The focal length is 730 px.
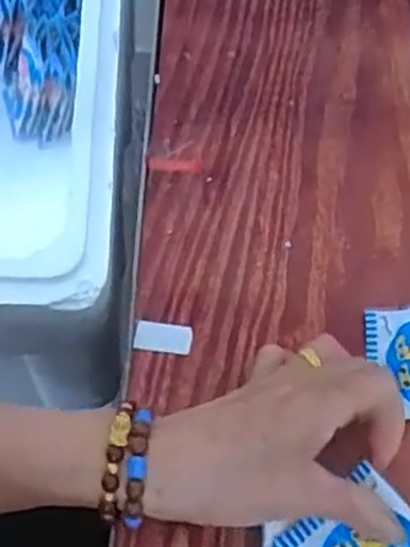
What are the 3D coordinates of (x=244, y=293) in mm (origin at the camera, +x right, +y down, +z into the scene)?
(24, 12, 443)

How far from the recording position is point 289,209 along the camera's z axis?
1.546 feet

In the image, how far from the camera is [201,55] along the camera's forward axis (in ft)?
1.71

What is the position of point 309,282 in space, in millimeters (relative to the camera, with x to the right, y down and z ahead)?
(64, 6, 447)

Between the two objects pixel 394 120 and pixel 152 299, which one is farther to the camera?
pixel 394 120

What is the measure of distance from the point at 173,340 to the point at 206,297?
0.04 m

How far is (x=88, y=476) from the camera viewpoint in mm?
313

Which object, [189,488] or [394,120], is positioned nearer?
[189,488]

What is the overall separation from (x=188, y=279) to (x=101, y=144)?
10.9cm

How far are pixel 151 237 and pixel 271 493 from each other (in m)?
0.19

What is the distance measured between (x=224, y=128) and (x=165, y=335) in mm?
155

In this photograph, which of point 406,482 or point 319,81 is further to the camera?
point 319,81

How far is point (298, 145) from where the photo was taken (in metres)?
0.49

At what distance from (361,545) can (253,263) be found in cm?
17.8

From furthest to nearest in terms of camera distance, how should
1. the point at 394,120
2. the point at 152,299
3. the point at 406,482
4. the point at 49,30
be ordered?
the point at 49,30 → the point at 394,120 → the point at 152,299 → the point at 406,482

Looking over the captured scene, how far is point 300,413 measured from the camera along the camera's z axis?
0.33 meters

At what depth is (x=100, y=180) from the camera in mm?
456

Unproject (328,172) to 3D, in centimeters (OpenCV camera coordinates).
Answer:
(8.2, -6.7, 48.7)

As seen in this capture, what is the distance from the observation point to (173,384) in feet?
1.36

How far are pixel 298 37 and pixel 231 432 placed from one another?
1.066 feet

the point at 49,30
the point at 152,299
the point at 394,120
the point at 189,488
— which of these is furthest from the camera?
the point at 49,30

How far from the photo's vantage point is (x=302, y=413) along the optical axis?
0.33 metres

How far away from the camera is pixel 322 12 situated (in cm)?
54.5
